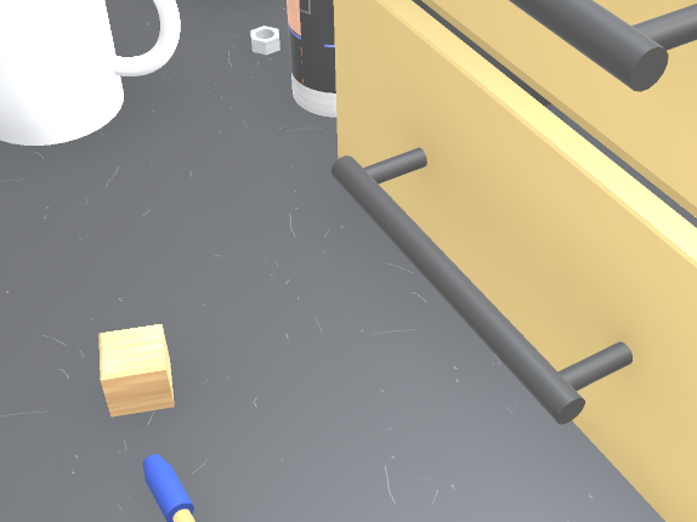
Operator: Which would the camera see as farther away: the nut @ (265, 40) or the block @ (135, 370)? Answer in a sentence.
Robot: Ranking the nut @ (265, 40) and the block @ (135, 370) by depth, the farther comes out as the nut.
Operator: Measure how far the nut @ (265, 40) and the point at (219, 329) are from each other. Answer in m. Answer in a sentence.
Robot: The distance of the nut @ (265, 40) from the point at (219, 329) is about 0.217 m.
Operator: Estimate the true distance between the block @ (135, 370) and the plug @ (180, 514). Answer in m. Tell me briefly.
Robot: Straight-line distance, the block @ (135, 370) to the plug @ (180, 514): 0.058 m.
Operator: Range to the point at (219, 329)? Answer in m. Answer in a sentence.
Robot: From the lens, the point at (219, 329) is about 0.420 m away.
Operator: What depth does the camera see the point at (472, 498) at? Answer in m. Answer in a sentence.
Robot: Looking through the camera, the point at (472, 498) is about 0.357 m away.
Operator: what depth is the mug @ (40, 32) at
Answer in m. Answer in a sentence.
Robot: Seen from the camera, the mug @ (40, 32) lies at a depth of 0.476 m.
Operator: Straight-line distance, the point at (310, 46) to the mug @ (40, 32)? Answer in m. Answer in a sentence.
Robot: The segment joining the point at (310, 46) and the mug @ (40, 32) has a length of 0.129 m.
